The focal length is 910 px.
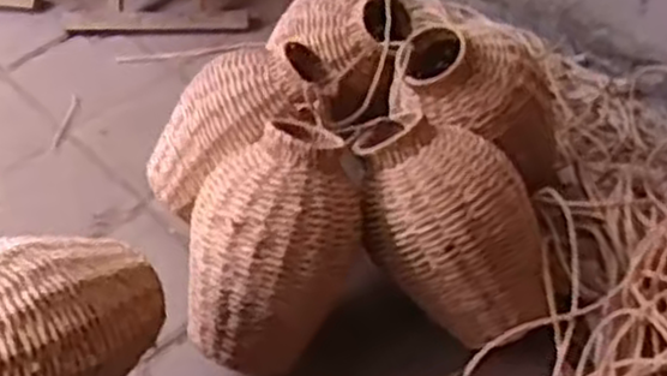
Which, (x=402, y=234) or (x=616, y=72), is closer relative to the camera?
(x=402, y=234)

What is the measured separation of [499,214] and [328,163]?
0.615 feet

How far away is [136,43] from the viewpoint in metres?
1.521

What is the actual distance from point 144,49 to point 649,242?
849 mm

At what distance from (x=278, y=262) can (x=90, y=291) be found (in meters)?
0.210

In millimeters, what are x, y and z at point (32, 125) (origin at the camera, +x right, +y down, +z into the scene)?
(-465, -95, 1369)

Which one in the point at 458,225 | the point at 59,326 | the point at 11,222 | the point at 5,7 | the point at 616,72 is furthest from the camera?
the point at 5,7

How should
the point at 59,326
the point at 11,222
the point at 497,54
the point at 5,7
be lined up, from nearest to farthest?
the point at 59,326 < the point at 497,54 < the point at 11,222 < the point at 5,7

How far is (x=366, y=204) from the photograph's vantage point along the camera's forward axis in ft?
3.249

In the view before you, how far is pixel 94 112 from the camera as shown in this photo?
138.8cm

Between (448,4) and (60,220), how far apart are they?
747mm

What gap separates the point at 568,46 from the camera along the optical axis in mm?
1465

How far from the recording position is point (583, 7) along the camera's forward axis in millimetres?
1405

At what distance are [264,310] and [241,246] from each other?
72mm

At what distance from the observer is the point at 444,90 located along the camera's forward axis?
3.562 ft

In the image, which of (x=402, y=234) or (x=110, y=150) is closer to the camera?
(x=402, y=234)

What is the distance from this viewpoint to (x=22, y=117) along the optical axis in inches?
54.50

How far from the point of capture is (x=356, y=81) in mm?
1142

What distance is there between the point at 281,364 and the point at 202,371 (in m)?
0.109

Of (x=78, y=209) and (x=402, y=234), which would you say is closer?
(x=402, y=234)

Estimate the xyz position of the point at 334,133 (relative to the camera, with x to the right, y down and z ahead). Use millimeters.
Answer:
(0, -61, 1023)

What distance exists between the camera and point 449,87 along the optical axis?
3.555 feet

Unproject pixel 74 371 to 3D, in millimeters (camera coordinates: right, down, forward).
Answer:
(-209, 149, 732)
